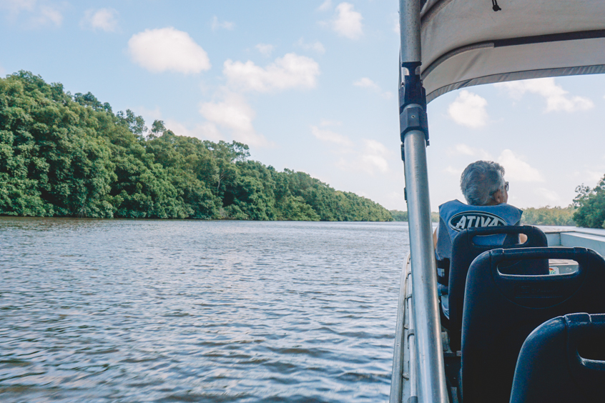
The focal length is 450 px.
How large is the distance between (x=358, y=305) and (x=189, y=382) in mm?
4223

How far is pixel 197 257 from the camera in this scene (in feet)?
49.8

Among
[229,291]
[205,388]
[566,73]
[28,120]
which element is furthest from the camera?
[28,120]

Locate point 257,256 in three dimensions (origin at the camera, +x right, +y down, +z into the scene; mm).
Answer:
(-1642, 2001, 16730)

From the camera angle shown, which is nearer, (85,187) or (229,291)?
(229,291)

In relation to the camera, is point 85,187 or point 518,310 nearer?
point 518,310

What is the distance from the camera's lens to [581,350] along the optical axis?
63.4 inches

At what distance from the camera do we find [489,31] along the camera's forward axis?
13.6 ft

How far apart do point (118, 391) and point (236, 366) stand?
1.08 metres

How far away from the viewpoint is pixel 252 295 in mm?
8474

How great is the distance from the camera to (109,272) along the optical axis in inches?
424

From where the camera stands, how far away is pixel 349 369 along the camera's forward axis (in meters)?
4.48

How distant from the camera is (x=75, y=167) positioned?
47519mm

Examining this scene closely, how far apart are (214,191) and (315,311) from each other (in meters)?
69.0

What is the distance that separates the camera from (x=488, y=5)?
363 cm

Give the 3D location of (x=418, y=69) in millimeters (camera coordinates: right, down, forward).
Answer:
(450, -509, 1694)

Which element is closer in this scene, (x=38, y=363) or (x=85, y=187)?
(x=38, y=363)

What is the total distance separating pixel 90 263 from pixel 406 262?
9.59 meters

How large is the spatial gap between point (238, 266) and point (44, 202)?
39115mm

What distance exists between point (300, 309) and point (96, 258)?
339 inches

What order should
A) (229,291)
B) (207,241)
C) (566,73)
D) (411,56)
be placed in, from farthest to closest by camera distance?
(207,241) → (229,291) → (566,73) → (411,56)

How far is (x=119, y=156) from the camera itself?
190 ft

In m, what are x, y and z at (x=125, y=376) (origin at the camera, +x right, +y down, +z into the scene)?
(-1.61, 1.60, 4.28)
